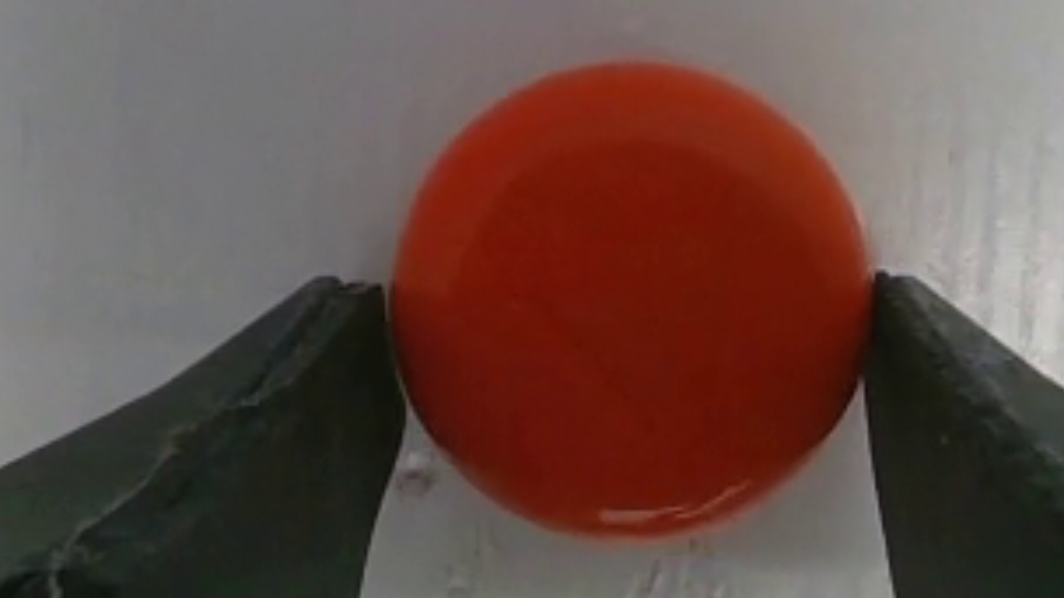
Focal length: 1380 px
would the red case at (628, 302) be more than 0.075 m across no
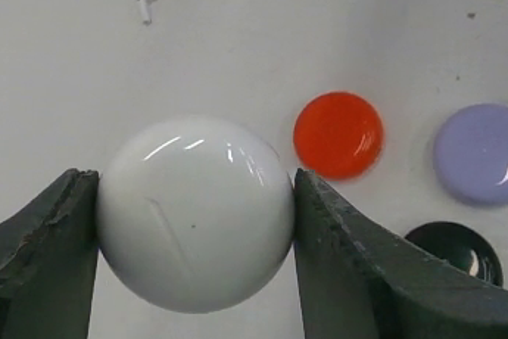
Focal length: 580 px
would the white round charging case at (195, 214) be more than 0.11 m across no
